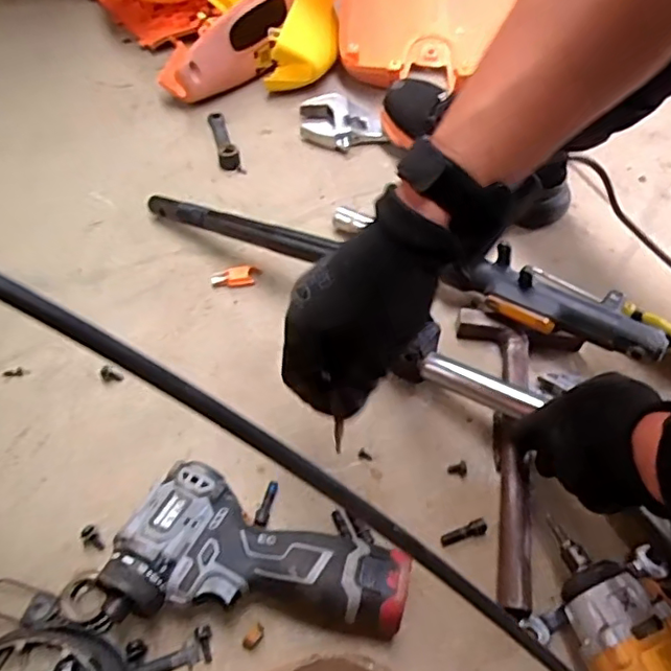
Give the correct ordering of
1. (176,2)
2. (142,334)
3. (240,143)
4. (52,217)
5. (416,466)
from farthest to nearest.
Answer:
(176,2) > (240,143) > (52,217) > (142,334) > (416,466)

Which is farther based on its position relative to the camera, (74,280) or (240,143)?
(240,143)

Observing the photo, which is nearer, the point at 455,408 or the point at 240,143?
the point at 455,408

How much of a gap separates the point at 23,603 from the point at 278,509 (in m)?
0.194

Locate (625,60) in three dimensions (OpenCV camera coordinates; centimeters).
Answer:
(13.9, -13.2, 28.4)

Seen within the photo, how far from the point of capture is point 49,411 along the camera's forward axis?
1.773 ft

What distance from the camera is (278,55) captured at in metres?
0.832

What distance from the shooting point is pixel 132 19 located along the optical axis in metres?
1.004

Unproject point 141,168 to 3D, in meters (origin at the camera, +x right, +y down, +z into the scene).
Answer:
(-0.246, -0.212, 0.764)

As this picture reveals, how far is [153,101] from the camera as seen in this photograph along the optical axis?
0.862 metres

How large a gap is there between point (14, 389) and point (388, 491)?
35.4cm

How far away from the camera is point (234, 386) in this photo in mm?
562

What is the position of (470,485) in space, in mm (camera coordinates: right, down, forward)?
(112, 125, 493)

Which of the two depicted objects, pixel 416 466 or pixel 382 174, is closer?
pixel 416 466

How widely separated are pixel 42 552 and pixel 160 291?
0.911 feet

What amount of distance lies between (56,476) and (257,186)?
1.332 feet

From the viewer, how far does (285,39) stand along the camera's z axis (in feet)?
2.677

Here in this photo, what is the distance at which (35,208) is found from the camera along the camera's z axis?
70.1cm

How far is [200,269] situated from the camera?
654 mm

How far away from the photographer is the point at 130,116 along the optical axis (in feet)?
2.778

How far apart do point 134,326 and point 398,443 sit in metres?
0.286

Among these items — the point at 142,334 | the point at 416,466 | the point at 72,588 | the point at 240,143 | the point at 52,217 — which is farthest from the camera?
the point at 240,143

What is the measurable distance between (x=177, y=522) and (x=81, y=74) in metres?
0.762
